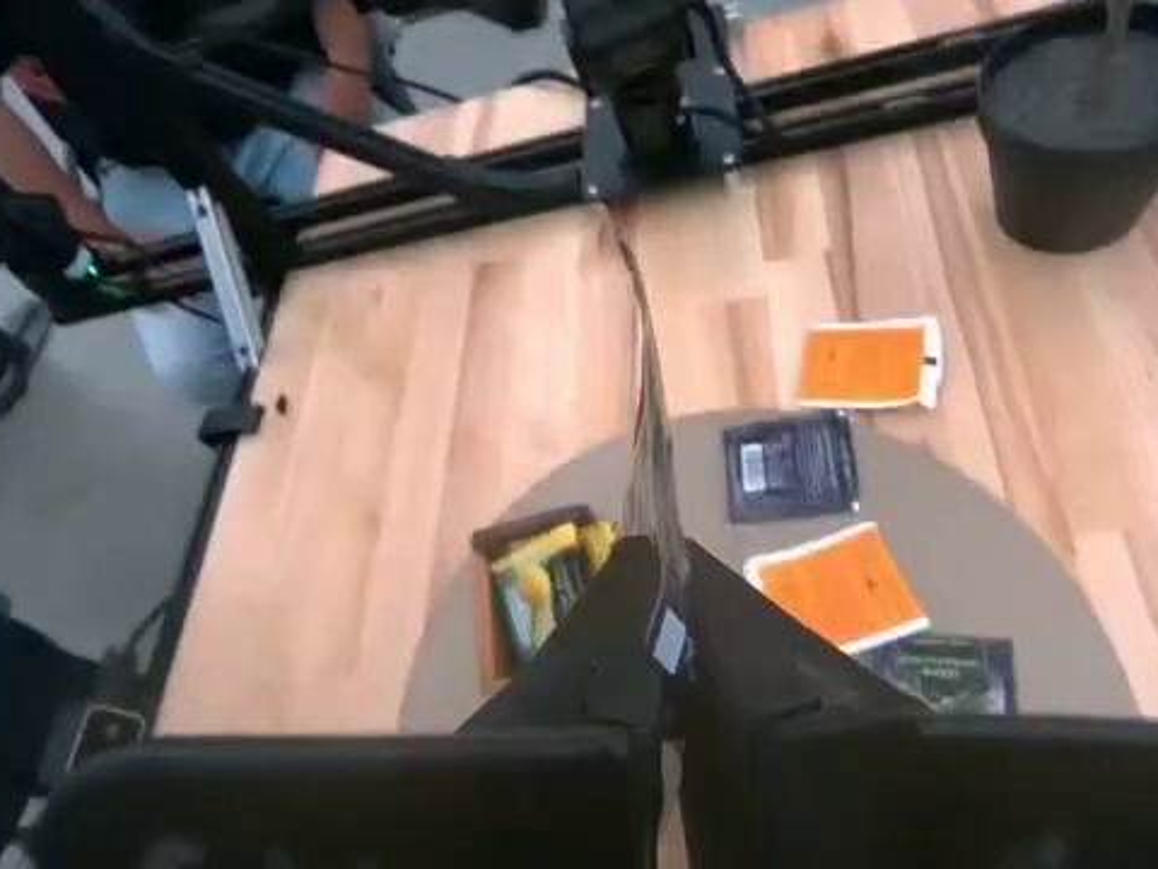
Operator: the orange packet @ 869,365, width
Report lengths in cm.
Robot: Approx. 8.1 cm
